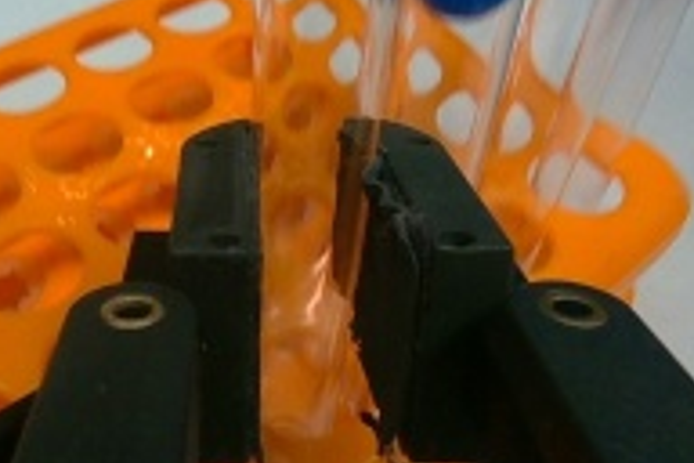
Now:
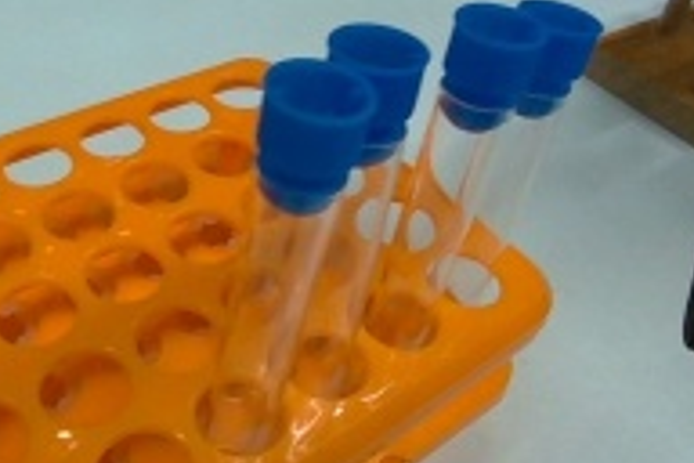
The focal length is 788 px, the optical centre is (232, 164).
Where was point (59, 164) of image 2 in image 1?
[50, 83]
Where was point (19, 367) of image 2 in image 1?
[15, 341]
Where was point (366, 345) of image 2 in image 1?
hidden
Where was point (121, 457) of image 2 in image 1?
hidden
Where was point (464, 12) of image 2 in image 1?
out of view
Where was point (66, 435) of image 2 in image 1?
hidden
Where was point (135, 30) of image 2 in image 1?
out of view
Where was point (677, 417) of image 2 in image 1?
out of view
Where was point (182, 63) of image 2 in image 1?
out of view
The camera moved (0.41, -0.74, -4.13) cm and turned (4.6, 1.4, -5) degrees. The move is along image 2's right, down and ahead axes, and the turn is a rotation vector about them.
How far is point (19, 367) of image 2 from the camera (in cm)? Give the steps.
Match in image 1: (15, 341)
Lens distortion: small
Without the rotation = (15, 341) rotated by (-4.6, -1.4, 5) degrees = (-28, 389)
Parallax in x = -28 - 19 = -47 px
Pixels from centre = -28 - 232 = -260 px
Depth = (focal length · move right - pixels from centre · move ahead) / parallax = (788 · 0.41 - (-260) · (-4.13)) / (-47) = (323.08 - 1073.8) / (-47) = -750.72 / (-47) = 16.0 cm
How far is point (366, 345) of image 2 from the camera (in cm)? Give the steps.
Match in image 1: hidden, so can't triangulate
Depth ≈ 17.1 cm
